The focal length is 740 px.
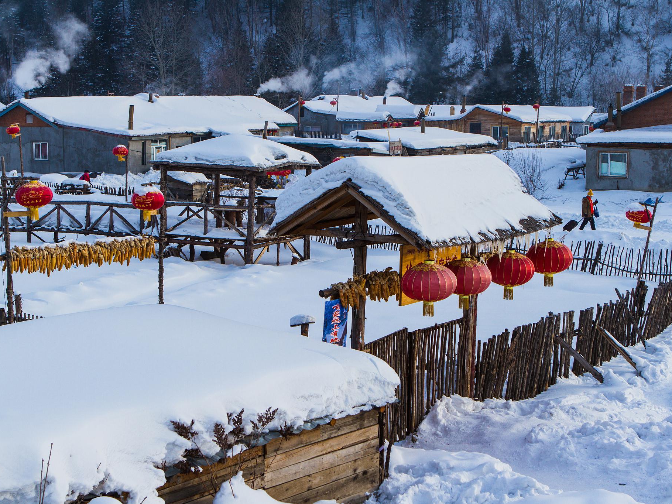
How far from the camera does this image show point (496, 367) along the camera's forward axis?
965cm

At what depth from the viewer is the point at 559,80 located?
7937 cm

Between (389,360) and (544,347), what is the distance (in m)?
3.18

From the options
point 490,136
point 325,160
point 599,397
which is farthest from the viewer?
point 490,136

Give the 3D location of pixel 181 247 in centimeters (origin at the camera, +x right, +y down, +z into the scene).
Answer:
(-431, -11, 2057)

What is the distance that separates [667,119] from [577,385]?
1025 inches

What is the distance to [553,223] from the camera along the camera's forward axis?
32.5 ft

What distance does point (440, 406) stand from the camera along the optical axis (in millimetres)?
8798

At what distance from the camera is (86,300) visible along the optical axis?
14901 mm

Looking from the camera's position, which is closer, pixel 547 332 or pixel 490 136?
pixel 547 332

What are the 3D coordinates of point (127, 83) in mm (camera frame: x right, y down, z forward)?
(-21056, -17083, 74905)

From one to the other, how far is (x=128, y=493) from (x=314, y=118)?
5385cm

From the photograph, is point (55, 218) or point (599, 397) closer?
point (599, 397)

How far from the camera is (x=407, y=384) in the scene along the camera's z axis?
8314 millimetres

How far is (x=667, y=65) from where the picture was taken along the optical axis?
230 ft

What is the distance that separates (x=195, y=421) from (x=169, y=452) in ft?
0.91

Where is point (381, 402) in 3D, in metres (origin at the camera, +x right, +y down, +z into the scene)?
(0.39, 1.28, 6.24)

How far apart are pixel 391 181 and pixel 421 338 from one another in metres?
1.96

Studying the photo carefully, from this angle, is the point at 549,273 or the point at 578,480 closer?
the point at 578,480

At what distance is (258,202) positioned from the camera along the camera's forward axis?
20841 mm

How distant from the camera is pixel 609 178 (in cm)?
3178

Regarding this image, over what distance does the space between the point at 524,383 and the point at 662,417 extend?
1.80 meters

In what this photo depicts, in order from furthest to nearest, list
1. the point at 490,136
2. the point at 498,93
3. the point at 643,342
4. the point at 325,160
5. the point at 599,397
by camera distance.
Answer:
the point at 498,93
the point at 490,136
the point at 325,160
the point at 643,342
the point at 599,397
